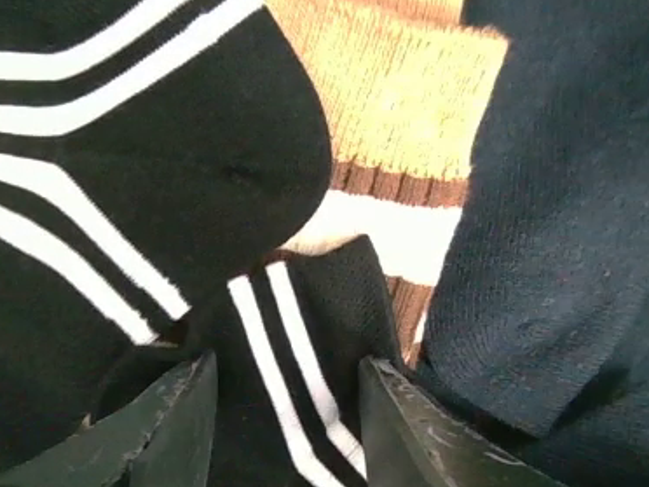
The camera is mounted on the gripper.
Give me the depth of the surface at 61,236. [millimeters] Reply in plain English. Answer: In camera coordinates, the surface at 61,236 has a depth of 134 millimeters.
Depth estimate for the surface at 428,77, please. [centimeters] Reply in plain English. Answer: From the viewpoint of this photo, the surface at 428,77 is 13.3 centimeters away.
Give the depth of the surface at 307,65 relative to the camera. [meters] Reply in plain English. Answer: Seen from the camera, the surface at 307,65 lies at a depth of 0.131 meters.
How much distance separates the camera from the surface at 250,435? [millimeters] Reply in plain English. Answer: The surface at 250,435 is at a depth of 143 millimeters.
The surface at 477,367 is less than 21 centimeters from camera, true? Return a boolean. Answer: True
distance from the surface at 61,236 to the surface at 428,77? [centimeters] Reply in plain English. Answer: The actual distance between the surface at 61,236 and the surface at 428,77 is close to 7.8 centimeters.
